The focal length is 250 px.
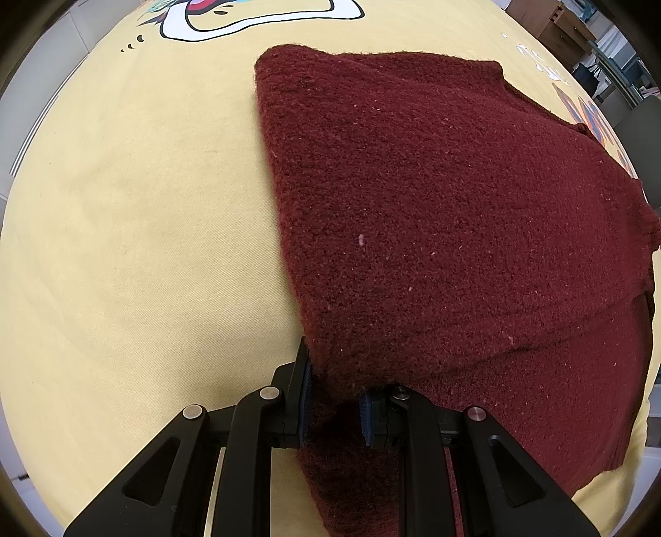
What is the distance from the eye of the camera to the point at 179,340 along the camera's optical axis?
9.8cm

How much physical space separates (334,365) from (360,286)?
0.032m

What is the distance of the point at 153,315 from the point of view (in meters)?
0.098

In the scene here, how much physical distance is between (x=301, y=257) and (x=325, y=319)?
0.026 metres

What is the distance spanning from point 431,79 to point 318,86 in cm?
8.1

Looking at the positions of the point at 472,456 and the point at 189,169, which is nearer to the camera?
the point at 472,456

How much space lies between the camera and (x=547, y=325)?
4.16 inches

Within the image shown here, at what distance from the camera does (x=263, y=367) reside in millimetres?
102

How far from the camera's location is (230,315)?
10.3 centimetres

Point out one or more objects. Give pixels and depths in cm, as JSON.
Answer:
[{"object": "yellow sheet", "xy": [136, 231], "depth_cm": 10.2}]

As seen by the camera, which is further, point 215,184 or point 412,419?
point 215,184

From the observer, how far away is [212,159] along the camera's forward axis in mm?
108

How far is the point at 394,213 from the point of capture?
0.100 metres

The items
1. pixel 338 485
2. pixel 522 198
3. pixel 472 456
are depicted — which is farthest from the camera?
pixel 522 198

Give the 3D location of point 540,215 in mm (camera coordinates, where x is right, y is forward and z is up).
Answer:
(125, 113, 39)

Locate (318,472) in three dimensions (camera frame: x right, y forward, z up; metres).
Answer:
(-0.006, 0.088, -0.083)

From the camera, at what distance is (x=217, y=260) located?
0.104 meters

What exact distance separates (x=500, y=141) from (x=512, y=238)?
0.215 feet
